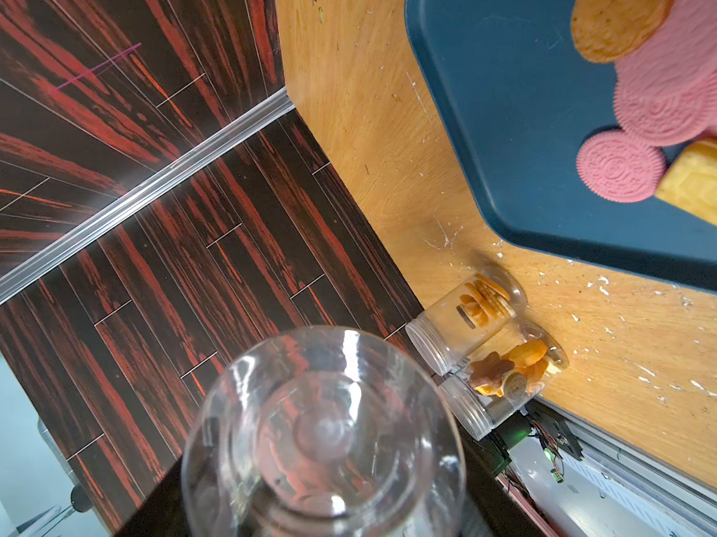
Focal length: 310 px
Judging by the wrist camera, the tool tip reaches alignment with the tan round by moving up.
Judging by the wrist camera, the tool tip reaches alignment with the blue tray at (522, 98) by moving up.
Measured against the claw, the blue tray lies right.
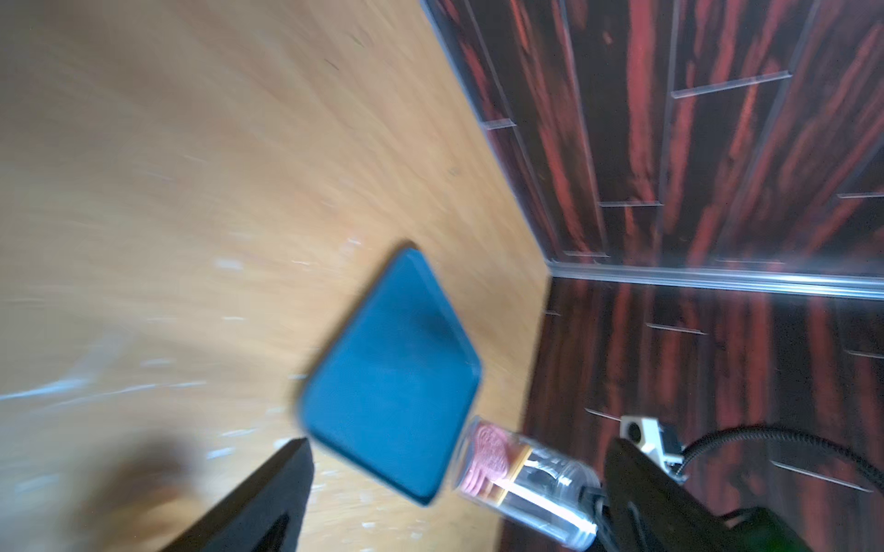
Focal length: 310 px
Measured against the claw, the blue tray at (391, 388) lies left.
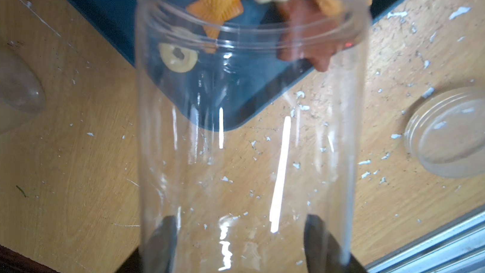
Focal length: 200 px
Measured against the claw, the lid at (461, 128) lies right.
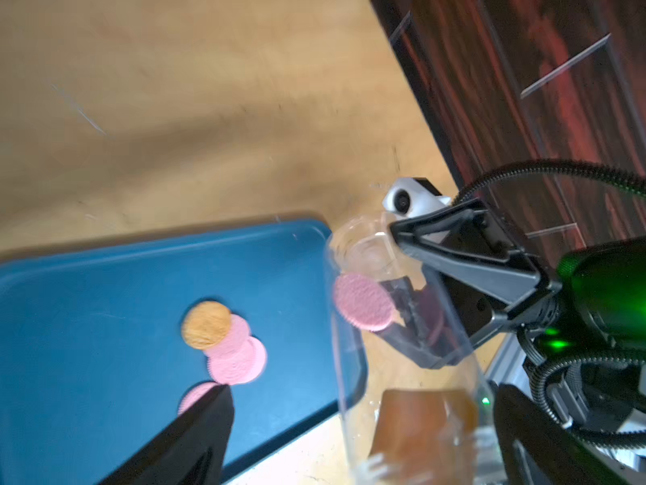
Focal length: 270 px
Measured against the claw, the tan round lies left.
